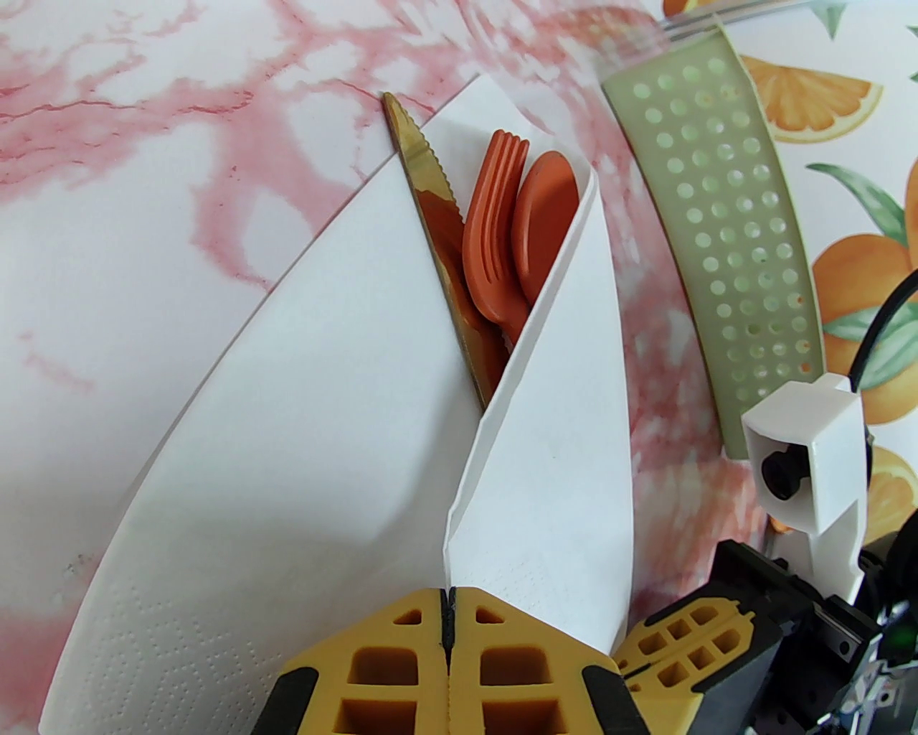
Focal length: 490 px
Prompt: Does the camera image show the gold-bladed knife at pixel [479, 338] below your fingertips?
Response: No.

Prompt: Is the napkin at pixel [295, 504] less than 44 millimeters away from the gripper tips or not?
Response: yes

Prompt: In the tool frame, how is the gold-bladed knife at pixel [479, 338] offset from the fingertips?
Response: Go 0.6 inches right, 1.4 inches up and 1.8 inches forward.

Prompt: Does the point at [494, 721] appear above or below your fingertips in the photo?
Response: The point at [494, 721] appears below the fingertips in the photo.

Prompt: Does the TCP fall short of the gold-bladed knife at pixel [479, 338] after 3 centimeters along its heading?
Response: yes

